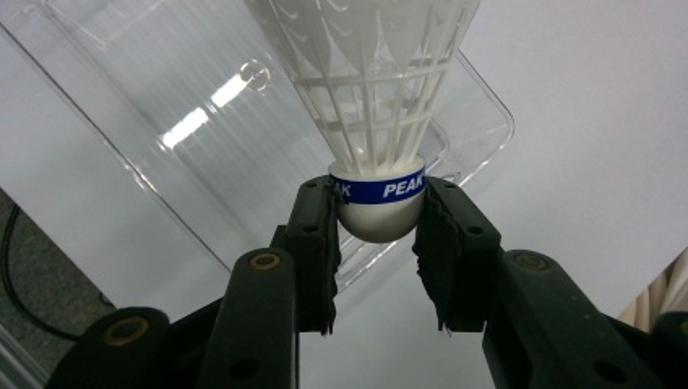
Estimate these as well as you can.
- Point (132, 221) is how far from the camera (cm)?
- Point (132, 221) sits about 23.2 centimeters away.
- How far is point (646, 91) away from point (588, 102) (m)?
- About 0.050 meters, straight-line.
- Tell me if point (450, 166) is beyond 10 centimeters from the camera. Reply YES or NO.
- YES.
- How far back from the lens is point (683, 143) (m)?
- That's 0.273 meters.
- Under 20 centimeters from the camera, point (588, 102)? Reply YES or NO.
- NO.
